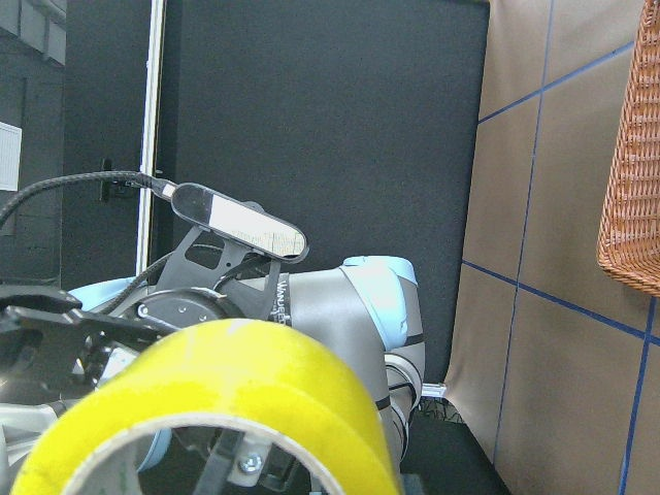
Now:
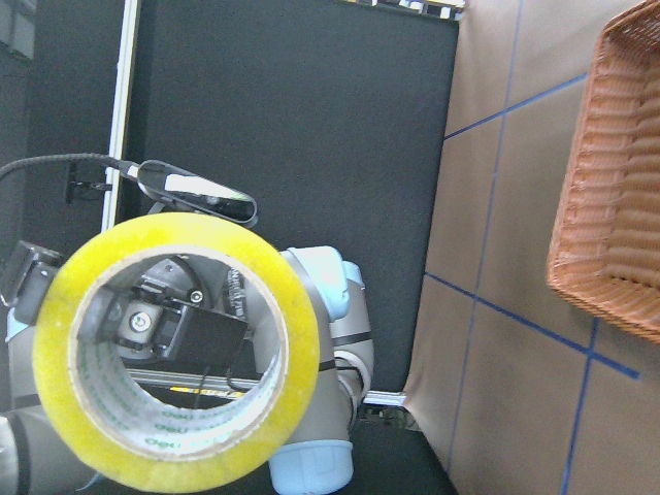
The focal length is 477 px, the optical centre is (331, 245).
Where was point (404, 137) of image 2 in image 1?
[436, 123]
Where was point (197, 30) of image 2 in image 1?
[223, 25]
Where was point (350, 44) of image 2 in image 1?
[377, 30]
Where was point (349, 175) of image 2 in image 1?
[380, 164]
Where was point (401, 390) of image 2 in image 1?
[442, 381]
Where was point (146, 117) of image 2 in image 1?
[177, 114]
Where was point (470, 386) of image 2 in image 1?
[514, 375]
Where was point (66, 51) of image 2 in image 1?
[97, 53]
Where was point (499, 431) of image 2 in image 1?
[547, 421]
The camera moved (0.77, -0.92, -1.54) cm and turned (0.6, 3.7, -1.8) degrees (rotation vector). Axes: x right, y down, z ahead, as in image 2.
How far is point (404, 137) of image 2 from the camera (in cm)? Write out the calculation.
Same point in image 1: (436, 123)
Lens distortion: small
Corrected for the turn = (436, 123) rotated by (-0.6, -3.7, 1.8) degrees = (408, 133)
Shift in x = 408 − 404 = 4 px, too small to triangulate
Depth by eye ≈ 141.0 cm
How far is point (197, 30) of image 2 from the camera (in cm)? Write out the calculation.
Same point in image 1: (223, 25)
Lens distortion: small
Corrected for the turn = (223, 25) rotated by (-0.6, -3.7, 1.8) degrees = (198, 24)
Shift in y = 24 − 30 = -6 px, too small to triangulate
Depth by eye ≈ 133.5 cm
